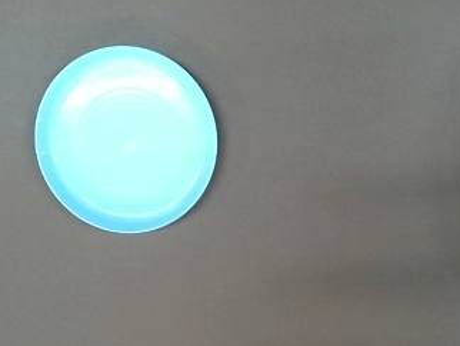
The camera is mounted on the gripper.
> Can you estimate how wide the blue plate at (127, 133) actually is? A rough figure will do.
183 mm
> From where this photo was taken, how far away is the blue plate at (127, 133)? A rough figure will do.
565 mm
